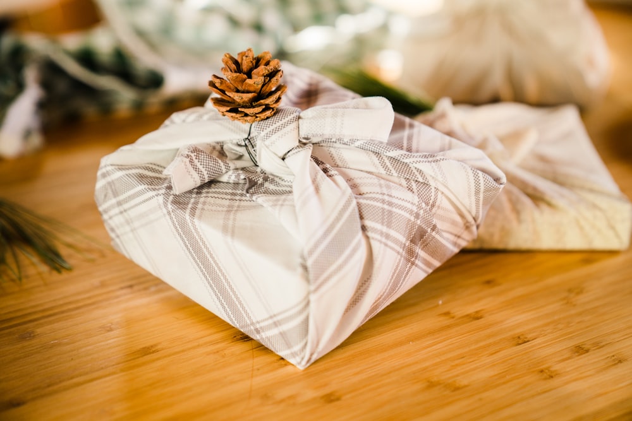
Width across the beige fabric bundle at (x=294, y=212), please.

173 mm.

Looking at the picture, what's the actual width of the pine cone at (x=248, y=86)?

42 mm.

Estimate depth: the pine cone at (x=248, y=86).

456 mm.

